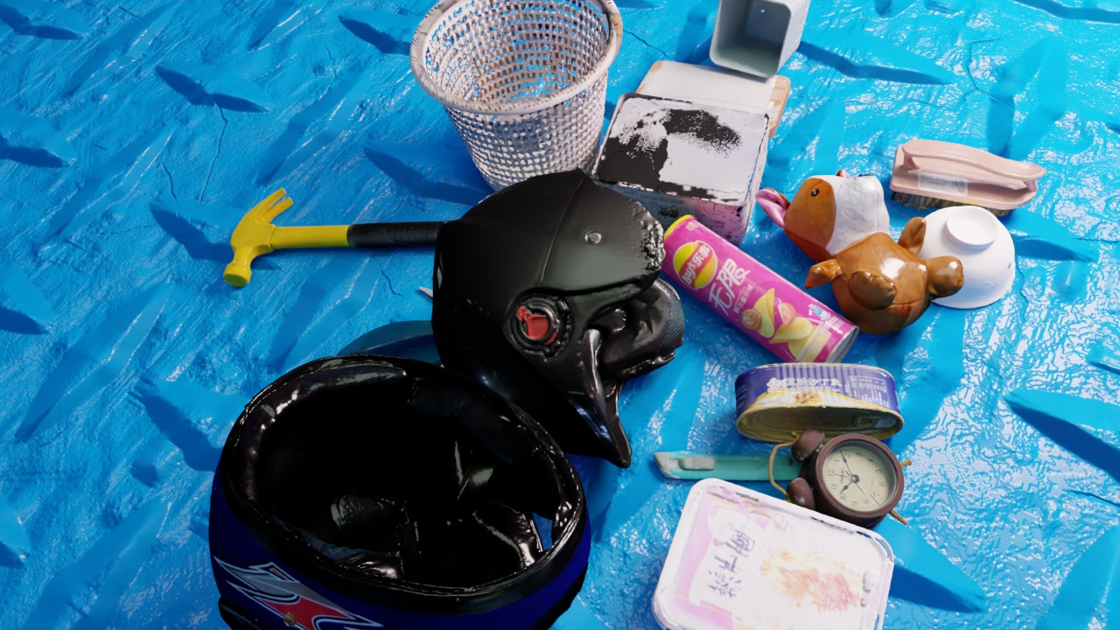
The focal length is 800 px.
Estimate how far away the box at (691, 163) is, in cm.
94.2
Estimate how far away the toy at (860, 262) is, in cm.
81.6
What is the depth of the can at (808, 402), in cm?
74.7
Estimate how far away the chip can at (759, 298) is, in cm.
81.8
